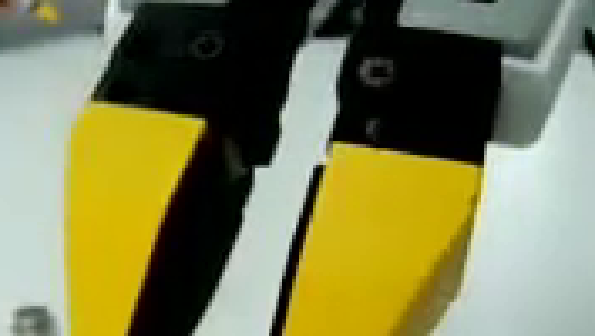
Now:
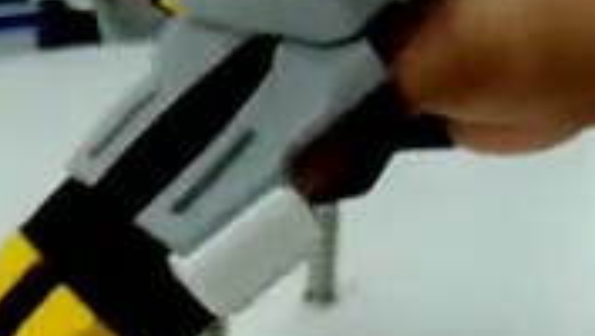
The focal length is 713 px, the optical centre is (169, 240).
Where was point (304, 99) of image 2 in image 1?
moved
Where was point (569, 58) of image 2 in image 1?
moved
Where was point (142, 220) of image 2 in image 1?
moved
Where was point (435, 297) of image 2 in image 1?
hidden
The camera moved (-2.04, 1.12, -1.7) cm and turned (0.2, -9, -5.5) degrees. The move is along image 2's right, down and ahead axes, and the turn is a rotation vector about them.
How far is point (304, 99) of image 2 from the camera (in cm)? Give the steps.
In image 1: it moved, so can't triangulate
Depth ≈ 15.4 cm
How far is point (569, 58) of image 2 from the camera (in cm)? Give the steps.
In image 1: it moved, so can't triangulate
Depth ≈ 16.9 cm
